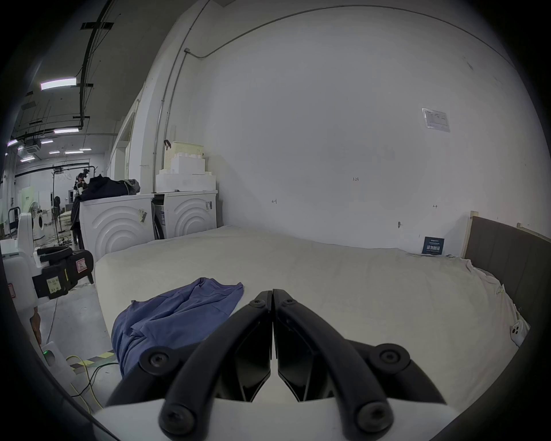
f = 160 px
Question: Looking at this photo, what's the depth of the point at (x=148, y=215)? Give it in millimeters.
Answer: The camera is 941 millimeters from the point at (x=148, y=215).

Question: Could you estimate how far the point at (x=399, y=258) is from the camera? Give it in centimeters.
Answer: Approximately 75.0 centimeters.

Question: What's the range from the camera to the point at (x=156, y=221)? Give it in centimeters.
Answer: Somewhere near 109.3 centimeters.

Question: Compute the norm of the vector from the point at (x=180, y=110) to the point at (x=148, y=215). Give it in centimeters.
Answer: Straight line: 174.0 centimeters.

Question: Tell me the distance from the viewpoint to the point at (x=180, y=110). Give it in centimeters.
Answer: The depth is 168.7 centimeters.

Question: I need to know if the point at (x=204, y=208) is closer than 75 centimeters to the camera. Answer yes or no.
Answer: no

